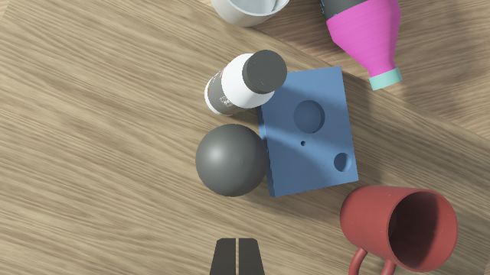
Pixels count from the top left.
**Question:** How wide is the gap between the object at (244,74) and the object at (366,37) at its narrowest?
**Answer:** 9.5 cm

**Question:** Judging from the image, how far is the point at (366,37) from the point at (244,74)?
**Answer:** 16.3 cm

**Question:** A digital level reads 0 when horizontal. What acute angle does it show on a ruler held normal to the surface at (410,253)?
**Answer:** 1°

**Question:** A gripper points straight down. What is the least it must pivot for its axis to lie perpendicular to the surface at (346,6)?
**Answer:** 50°

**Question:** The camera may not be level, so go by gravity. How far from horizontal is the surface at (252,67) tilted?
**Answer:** 0°

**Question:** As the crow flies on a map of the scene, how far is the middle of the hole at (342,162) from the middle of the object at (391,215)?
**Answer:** 7.1 cm

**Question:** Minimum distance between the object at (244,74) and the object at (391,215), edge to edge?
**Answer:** 14.3 cm

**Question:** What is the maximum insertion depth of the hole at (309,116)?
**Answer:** 1.0 cm

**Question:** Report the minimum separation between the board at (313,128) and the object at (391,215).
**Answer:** 1.0 cm

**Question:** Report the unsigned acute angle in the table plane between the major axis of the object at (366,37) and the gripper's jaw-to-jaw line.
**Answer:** 68°

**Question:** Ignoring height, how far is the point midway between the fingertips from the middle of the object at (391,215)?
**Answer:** 22.4 cm

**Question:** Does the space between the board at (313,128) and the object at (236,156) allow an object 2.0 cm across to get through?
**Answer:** no

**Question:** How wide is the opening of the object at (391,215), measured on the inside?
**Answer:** 6.9 cm

